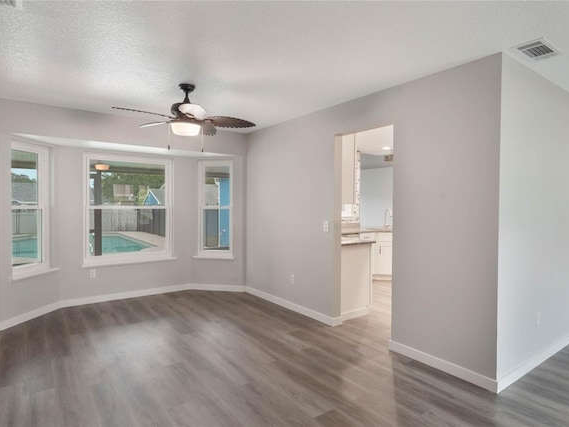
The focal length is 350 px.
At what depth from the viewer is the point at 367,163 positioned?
26.8ft

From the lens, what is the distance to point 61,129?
4269mm

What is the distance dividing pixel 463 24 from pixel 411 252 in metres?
1.86

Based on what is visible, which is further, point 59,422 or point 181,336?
point 181,336

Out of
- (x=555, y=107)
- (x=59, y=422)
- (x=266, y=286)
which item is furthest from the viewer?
(x=266, y=286)

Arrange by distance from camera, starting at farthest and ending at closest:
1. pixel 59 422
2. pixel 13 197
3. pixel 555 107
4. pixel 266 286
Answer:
1. pixel 266 286
2. pixel 13 197
3. pixel 555 107
4. pixel 59 422

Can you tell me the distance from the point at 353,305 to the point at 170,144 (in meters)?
3.36

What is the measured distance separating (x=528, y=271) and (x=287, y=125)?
3231 millimetres

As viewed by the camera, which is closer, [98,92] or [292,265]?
[98,92]

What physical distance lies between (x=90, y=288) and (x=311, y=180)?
3.50m

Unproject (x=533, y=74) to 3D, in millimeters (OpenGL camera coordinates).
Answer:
(2112, 1179, -2966)

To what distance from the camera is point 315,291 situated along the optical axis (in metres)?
4.41

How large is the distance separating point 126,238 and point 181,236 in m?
0.83

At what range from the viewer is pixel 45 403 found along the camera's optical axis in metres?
2.50

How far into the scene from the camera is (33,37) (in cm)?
245

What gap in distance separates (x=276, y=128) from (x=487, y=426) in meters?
4.06

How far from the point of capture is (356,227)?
19.3 ft

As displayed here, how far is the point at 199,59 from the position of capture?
2802mm

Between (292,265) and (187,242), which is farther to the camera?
(187,242)

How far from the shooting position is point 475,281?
2.78m

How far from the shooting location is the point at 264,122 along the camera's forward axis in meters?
4.93

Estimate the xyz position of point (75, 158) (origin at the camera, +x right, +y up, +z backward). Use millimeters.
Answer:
(-2877, 757, -4840)

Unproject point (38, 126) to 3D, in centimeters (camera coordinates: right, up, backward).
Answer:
(-288, 102, -411)
